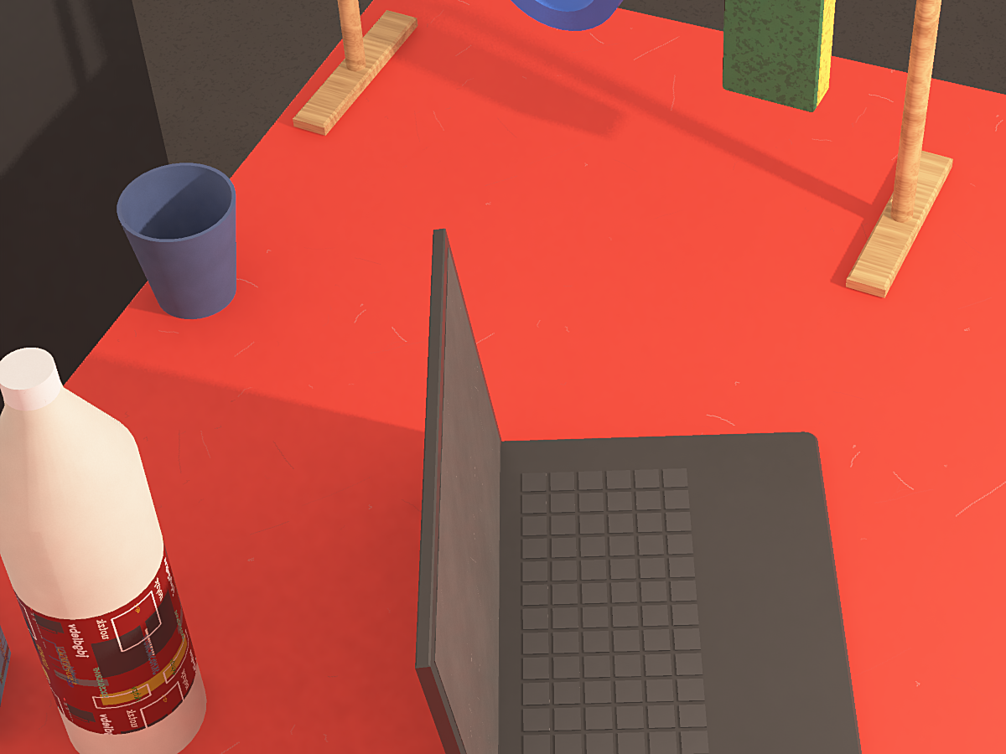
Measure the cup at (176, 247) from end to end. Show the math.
Physical span ≈ 11.3 cm
Endpoints: (176, 163), (176, 317)
Span in pixels = 317 - 163 = 154 px
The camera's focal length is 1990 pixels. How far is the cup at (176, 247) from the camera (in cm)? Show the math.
Depth = focal length * physical span / span in pixels = 1990 * 11.3 / 154 = 146.0 cm
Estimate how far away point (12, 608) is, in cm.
130.9
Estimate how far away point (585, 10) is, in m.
1.513
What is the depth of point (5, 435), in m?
1.040
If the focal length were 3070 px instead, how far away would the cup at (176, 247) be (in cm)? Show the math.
Depth = focal length * physical span / span in pixels = 3070 * 11.3 / 154 = 225.3 cm
